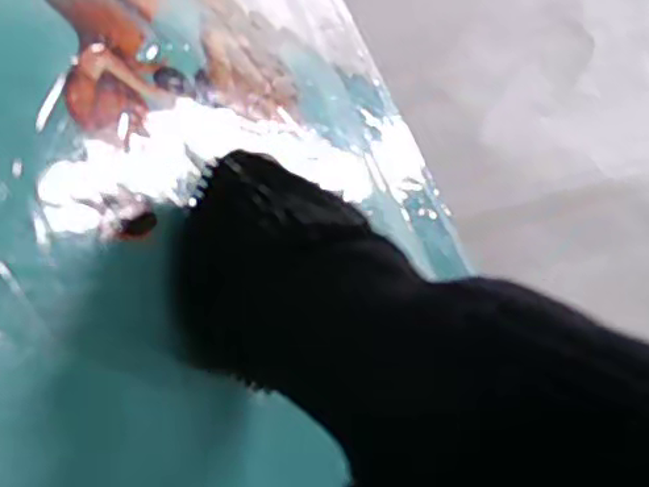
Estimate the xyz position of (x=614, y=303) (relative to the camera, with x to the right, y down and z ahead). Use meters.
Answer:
(0.219, 0.049, 0.618)

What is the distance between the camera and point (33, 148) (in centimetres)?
9.6

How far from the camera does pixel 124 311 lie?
95 millimetres

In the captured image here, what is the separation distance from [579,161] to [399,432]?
63.4 cm

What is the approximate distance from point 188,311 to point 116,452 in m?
0.027

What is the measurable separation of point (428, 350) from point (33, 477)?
0.044 meters

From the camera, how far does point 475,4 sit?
731mm

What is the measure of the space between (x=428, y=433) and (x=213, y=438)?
39mm

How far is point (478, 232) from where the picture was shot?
2.060ft

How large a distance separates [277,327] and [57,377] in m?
0.029

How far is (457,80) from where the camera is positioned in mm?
690

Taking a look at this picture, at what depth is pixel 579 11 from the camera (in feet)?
2.427

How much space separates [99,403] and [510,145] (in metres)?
0.617

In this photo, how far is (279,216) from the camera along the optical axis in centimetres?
10.4

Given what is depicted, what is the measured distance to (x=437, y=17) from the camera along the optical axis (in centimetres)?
72.0

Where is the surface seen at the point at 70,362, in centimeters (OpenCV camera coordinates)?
(-3.1, 1.5, 8.4)

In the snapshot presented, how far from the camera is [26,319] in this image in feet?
0.267

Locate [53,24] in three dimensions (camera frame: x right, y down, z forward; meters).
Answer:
(-0.043, -0.035, 0.112)
